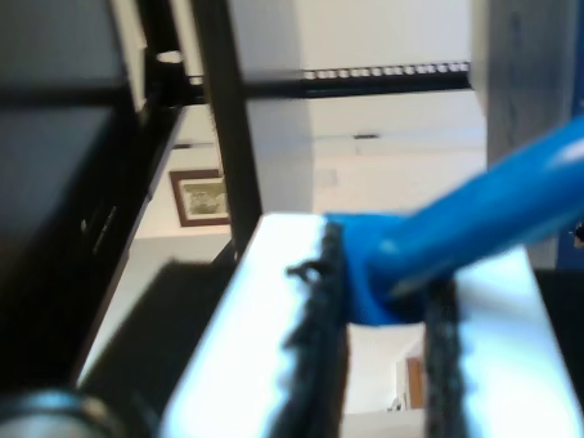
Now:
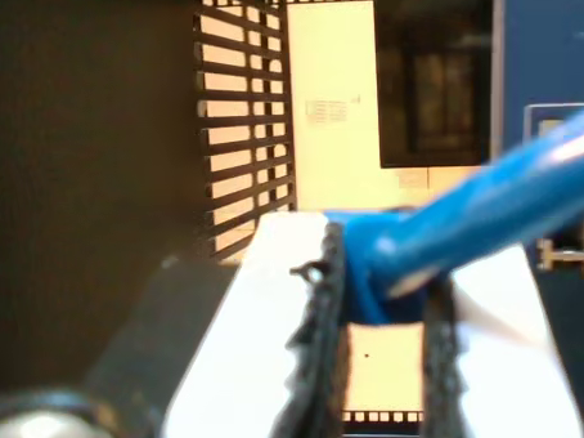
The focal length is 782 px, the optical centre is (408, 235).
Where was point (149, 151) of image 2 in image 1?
out of view
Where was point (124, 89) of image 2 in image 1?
out of view
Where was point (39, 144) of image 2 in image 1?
out of view
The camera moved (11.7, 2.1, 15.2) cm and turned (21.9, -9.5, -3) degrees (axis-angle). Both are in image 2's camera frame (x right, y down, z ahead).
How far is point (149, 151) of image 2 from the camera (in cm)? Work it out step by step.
In image 1: out of view, so can't triangulate
Estimated depth ≈ 34.7 cm
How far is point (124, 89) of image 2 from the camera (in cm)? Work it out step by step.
In image 1: out of view, so can't triangulate
Estimated depth ≈ 32.4 cm
